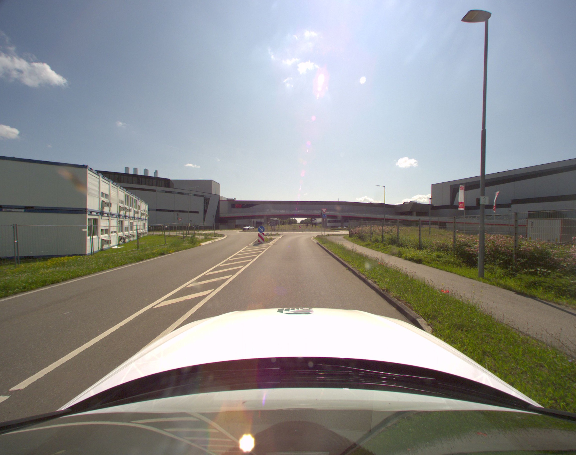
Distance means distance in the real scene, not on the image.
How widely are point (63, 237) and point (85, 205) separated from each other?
7.20ft

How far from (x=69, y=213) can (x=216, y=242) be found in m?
10.8

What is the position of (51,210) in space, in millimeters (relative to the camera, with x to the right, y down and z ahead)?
(-14191, -947, 12730)

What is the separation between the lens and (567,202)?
66.2m

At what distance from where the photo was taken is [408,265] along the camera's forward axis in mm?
8457

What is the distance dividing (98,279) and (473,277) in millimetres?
11315

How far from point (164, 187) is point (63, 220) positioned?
64.3 metres

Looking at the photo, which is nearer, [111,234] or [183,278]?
[183,278]

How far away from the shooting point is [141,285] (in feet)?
18.7

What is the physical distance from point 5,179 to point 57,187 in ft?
6.89

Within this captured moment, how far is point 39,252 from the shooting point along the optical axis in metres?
12.5

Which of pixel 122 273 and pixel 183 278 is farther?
pixel 122 273

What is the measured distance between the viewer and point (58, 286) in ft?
18.7

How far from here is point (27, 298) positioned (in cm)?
472

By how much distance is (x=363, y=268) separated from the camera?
21.7ft

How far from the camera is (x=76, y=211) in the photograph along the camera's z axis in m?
13.2

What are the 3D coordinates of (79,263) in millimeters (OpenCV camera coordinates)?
(-7930, 1384, 8060)

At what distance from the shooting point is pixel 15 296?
16.2 feet

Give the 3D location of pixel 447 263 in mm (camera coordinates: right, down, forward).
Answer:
(5952, 1404, 8246)

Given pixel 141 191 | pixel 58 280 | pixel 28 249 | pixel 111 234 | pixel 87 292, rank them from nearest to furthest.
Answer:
pixel 87 292 → pixel 58 280 → pixel 28 249 → pixel 111 234 → pixel 141 191

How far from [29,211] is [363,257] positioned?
60.0 ft

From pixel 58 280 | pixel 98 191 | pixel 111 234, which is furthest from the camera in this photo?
pixel 111 234

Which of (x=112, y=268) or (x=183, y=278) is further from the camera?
(x=112, y=268)
